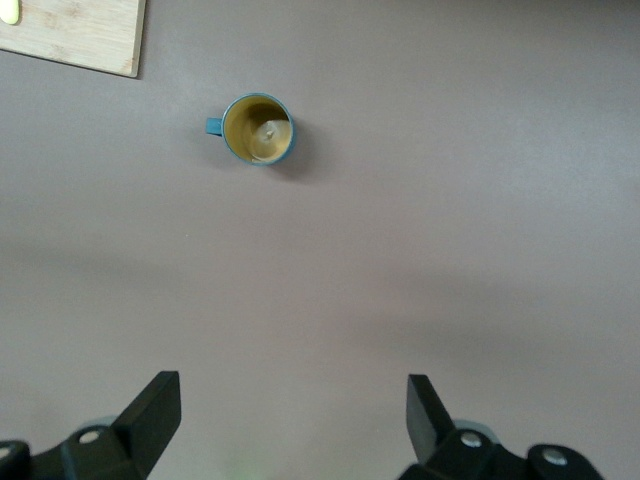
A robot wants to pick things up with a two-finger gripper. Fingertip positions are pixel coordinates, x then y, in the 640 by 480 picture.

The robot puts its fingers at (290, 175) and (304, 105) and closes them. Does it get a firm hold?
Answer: No

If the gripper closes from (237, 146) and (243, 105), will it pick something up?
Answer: No

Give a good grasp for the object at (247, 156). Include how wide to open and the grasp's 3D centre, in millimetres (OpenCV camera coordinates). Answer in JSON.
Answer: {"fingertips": [[232, 156], [269, 91]], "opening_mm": 90, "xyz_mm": [-88, -143, 472]}

